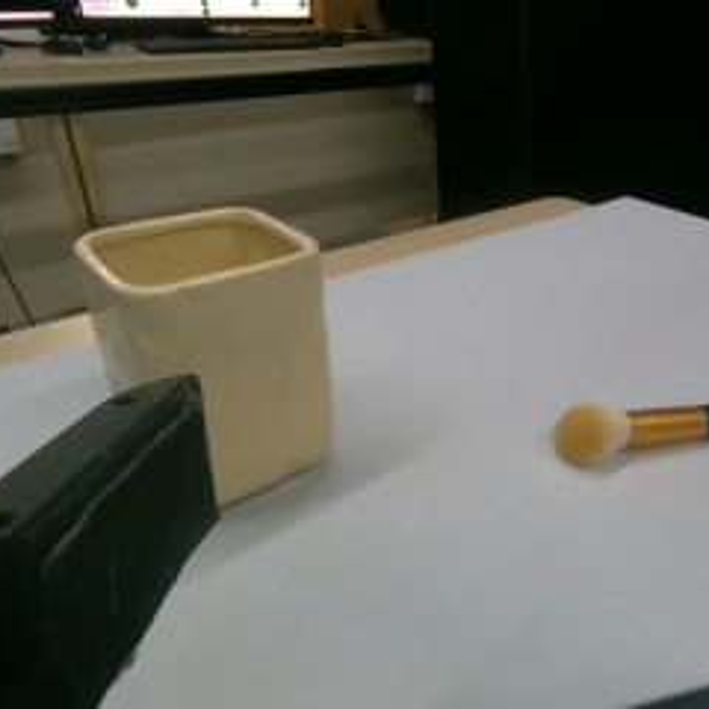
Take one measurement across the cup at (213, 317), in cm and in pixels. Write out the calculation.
Real size ≈ 12.9 cm
Edges: (189, 215), (254, 491)
Apparent size = sqrt((254 - 189)^2 + (491 - 215)^2) = 284 px
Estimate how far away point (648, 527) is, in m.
0.280
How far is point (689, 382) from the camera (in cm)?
38.5
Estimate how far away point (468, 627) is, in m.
0.233
